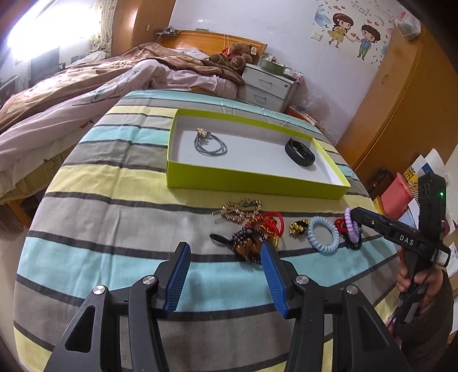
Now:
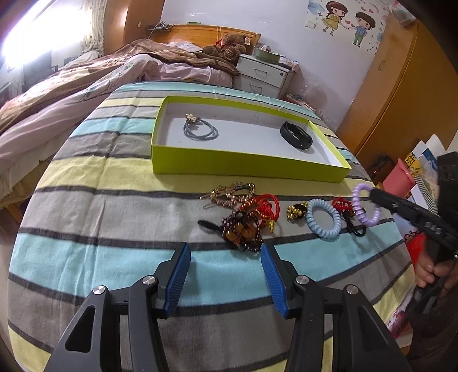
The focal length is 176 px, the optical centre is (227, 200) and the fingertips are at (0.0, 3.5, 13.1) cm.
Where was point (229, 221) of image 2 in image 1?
[239, 237]
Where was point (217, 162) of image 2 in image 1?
[227, 179]
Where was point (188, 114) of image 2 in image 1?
[199, 129]
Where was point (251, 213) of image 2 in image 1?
[258, 229]
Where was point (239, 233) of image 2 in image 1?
[248, 248]
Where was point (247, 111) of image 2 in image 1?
[255, 127]
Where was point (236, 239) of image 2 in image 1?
[245, 252]
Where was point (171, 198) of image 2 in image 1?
[185, 212]
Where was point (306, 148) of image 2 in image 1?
[308, 165]
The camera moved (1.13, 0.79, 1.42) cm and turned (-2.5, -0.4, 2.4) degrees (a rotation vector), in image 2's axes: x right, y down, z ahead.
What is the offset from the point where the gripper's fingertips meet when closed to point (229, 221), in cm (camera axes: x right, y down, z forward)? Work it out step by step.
Match in image 1: (239, 237)
Lens distortion: small
Corrected for the turn = (239, 237) rotated by (2.5, 0.4, -2.4) degrees = (242, 229)
Parallax in x = 242 - 229 = 13 px
Pixels from centre = 242 - 227 = 15 px
Depth = (focal length * move right - pixels from centre * move ahead) / parallax = (176 * 1.13 - 15 * 1.42) / 13 = (198.88 - 21.3) / 13 = 177.58 / 13 = 13.7 cm
Right of the camera = (x - centre x) * depth / focal length = (229 - 227) * 13.7 / 176 = 0.2 cm
Down from the camera = (y - centre y) * depth / focal length = (221 - 200) * 13.7 / 176 = 1.6 cm
From the fingertips = (right, down, depth) - fingertips = (0.2, 1.6, 13.7) - (0.0, 3.5, 13.1) = (0.2, -1.9, 0.6) cm
Is that point where the fingertips would close? maybe
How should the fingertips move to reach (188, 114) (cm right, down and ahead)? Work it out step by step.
Match in image 1: (199, 129)
Lens distortion: too large to triangulate
Estimated depth: about 22.7 cm
Right of the camera: about -5.5 cm
Down from the camera: about -12.3 cm
From the fingertips = (right, down, depth) - fingertips = (-5.5, -12.3, 22.7) - (0.0, 3.5, 13.1) = (-5.5, -15.8, 9.6) cm
Is that point where the fingertips would close? no
